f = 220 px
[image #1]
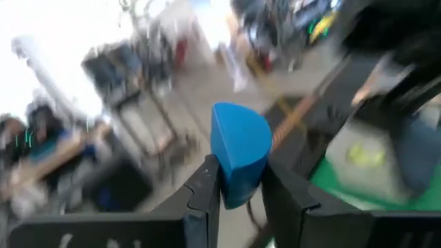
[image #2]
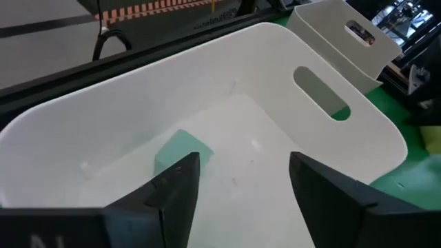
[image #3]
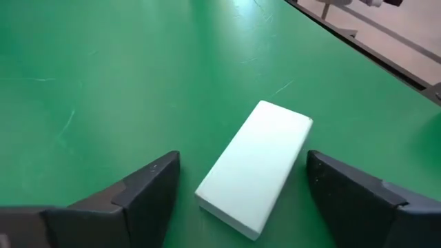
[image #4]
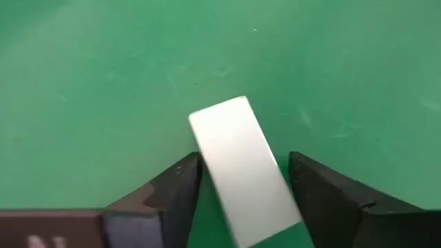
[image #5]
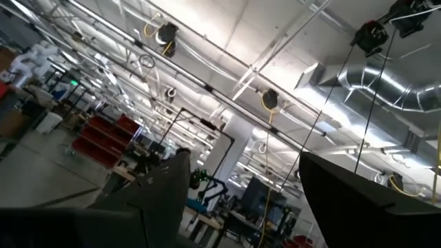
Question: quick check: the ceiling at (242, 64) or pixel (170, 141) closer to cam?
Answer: the ceiling at (242, 64)

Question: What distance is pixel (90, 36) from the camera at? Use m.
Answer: roughly 2.61 m

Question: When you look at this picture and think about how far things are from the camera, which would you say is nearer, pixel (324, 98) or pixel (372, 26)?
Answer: pixel (372, 26)

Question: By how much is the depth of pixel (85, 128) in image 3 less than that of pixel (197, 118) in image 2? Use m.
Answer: 0.09 m

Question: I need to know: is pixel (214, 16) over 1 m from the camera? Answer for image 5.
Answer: yes

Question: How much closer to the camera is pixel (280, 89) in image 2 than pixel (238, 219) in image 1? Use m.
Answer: 1.35 m

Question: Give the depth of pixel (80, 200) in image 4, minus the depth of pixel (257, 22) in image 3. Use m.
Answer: -0.09 m

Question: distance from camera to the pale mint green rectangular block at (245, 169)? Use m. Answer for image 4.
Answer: roughly 0.10 m

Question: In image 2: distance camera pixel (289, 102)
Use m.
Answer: roughly 0.22 m

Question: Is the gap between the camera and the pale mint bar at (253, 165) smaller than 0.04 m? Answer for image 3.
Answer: no

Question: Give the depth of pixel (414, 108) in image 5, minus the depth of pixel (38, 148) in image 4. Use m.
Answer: 1.26 m

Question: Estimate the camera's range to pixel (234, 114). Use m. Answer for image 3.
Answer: roughly 0.13 m

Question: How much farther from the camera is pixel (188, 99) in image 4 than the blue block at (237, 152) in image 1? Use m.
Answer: 0.04 m

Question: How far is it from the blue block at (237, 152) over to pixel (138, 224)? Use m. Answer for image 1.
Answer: roughly 0.05 m

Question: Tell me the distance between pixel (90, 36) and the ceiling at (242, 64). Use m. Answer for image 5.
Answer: roughly 1.93 m

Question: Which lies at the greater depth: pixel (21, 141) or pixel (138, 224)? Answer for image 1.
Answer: pixel (21, 141)

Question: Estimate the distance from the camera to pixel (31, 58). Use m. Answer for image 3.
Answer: roughly 0.16 m

